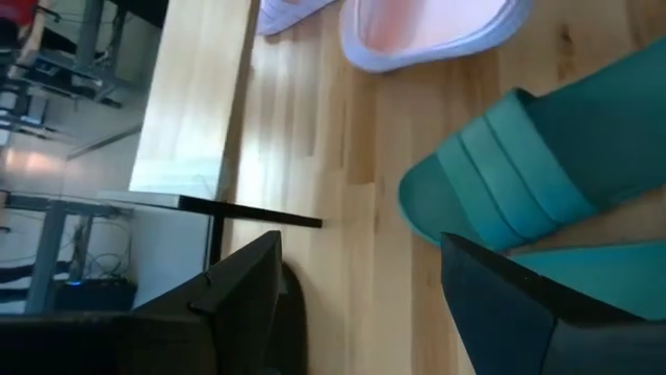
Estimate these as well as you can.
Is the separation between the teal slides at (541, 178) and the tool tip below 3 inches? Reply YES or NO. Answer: NO.
